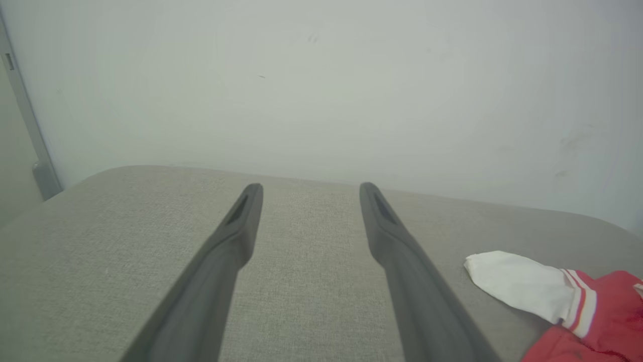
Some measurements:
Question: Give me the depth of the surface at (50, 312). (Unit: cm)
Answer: 20.3 cm

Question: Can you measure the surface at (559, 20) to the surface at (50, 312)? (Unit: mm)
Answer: 958 mm

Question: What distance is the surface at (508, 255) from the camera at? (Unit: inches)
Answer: 11.6 in

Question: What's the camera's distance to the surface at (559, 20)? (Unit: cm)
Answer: 51.1 cm

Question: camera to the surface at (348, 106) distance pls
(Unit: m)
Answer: 0.595 m

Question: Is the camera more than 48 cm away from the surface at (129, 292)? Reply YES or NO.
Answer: NO

